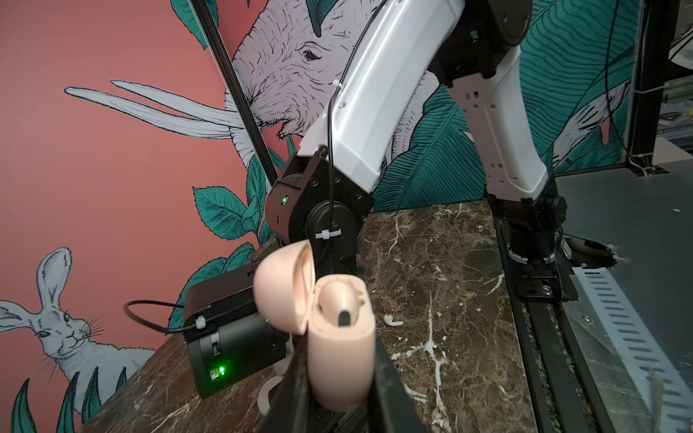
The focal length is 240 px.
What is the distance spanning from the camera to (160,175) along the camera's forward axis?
651 mm

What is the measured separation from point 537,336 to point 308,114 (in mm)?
766

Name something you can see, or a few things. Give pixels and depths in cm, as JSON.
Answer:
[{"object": "pink charging case", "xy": [341, 337], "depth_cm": 6.6}]

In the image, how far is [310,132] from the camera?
0.197m

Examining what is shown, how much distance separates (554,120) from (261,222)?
0.920 m

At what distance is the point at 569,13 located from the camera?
497mm

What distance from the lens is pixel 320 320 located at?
0.071 metres

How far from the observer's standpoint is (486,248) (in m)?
0.490

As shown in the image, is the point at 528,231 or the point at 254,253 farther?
the point at 254,253

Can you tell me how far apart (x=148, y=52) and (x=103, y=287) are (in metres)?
0.570

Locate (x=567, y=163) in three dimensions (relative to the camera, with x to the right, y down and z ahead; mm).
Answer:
(575, -106, 611)

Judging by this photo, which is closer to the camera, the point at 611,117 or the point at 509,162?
the point at 509,162

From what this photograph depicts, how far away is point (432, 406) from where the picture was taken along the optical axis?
0.975 feet

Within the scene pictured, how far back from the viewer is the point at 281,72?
0.788 metres

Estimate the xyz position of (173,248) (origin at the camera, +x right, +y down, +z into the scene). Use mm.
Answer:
(-447, 101, 659)

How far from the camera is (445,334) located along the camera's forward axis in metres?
0.368

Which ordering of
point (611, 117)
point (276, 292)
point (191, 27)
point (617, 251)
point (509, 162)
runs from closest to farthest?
point (276, 292) < point (509, 162) < point (617, 251) < point (611, 117) < point (191, 27)

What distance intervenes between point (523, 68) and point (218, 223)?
91.1 cm
